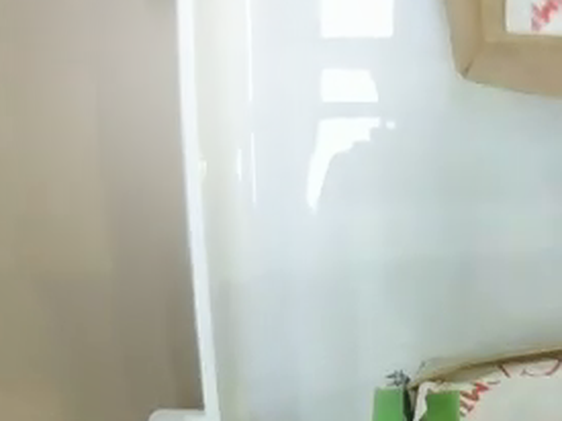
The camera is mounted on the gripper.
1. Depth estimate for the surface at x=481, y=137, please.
6.5 inches
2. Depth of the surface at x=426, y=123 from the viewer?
6.5 inches
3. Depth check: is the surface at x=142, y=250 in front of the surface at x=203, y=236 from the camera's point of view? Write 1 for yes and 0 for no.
0
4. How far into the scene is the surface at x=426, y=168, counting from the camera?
6.6 inches
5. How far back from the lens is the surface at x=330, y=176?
6.7 inches
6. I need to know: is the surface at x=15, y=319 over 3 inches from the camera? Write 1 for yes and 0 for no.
1
